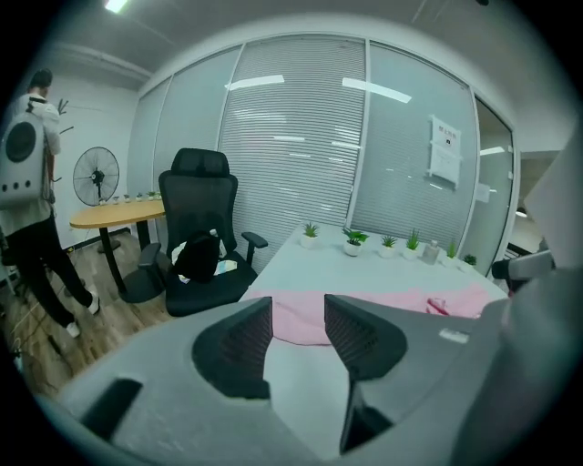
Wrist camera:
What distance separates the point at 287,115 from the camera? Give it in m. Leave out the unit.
0.789
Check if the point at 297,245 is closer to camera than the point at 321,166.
yes
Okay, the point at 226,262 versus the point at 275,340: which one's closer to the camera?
point at 275,340
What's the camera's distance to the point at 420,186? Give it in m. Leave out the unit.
0.752
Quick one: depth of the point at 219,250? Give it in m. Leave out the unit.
0.821
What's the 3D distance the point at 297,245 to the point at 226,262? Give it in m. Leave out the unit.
0.542
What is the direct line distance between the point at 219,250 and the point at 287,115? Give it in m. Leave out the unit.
1.034
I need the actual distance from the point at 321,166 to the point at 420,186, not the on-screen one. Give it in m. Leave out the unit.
0.730
